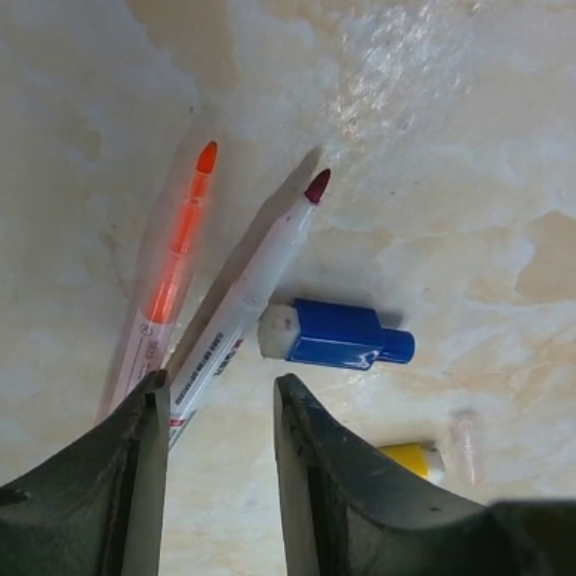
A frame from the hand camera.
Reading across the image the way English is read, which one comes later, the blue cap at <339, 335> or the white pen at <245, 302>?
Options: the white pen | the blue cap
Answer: the blue cap
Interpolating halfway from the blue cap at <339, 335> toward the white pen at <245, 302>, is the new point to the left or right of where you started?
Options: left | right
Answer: left
